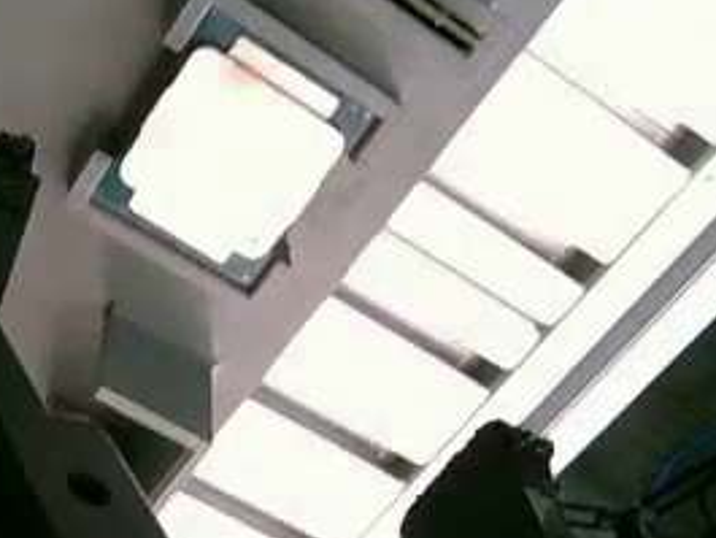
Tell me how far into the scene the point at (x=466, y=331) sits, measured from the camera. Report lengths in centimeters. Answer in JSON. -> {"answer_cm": 31.5}
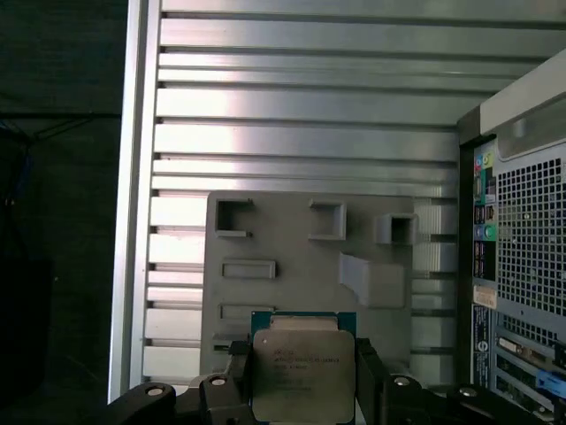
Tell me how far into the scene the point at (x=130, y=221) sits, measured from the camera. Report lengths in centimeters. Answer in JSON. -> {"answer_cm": 37.7}
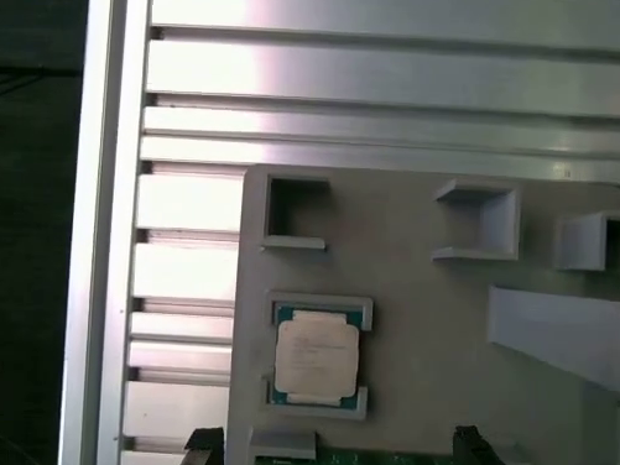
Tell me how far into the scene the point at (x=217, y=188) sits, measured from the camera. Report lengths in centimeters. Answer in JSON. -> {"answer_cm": 28.6}
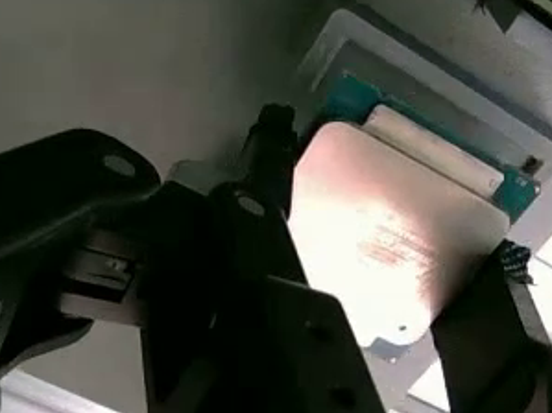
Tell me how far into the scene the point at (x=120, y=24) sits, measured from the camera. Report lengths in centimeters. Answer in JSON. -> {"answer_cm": 15.8}
